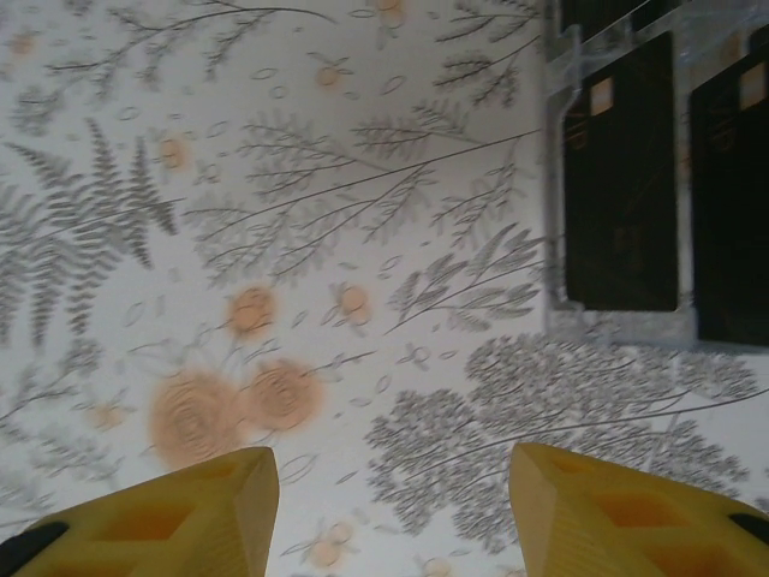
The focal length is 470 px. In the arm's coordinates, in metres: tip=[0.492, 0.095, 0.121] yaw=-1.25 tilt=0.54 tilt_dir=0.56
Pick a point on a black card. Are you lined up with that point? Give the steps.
Black card: pixel (618, 126)
Where the gripper would land: (426, 394)
Gap right in the image ≈ 0.069 m
Gap up in the image ≈ 0.093 m
Image right, in the arm's axes = (cos(yaw), sin(yaw)) = (cos(-1.25), sin(-1.25)) = (0.315, -0.949)
Image up, in the arm's axes = (-sin(yaw), cos(yaw)) = (0.949, 0.315)
Move = gap right × image right + gap up × image up = 0.069 × (0.315, -0.949) + 0.093 × (0.949, 0.315) = (0.110, -0.036) m
Target = tip + move = (0.492, 0.095) + (0.110, -0.036) = (0.602, 0.059) m
Length of the move = √(0.110² + (-0.036)²) = 0.116 m
Lined up (within 0.02 m)? 0.116 ≥ 0.02, so no
